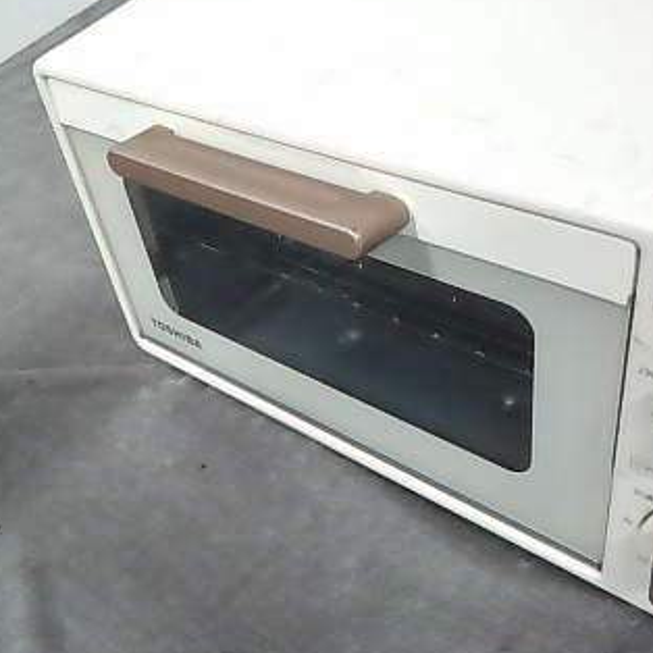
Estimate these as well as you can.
Question: What does the handle at <335, 219> measure across? Answer in a sentence.
Answer: The estimated width of the handle at <335, 219> is 23 mm.

